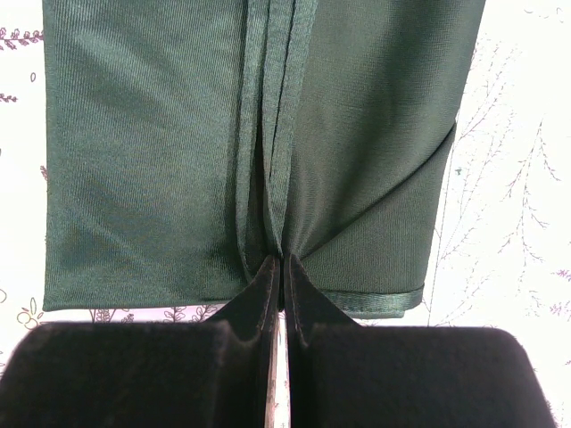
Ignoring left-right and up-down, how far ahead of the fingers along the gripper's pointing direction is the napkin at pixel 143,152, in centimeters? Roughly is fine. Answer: 2 cm
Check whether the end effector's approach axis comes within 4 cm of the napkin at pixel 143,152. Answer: No
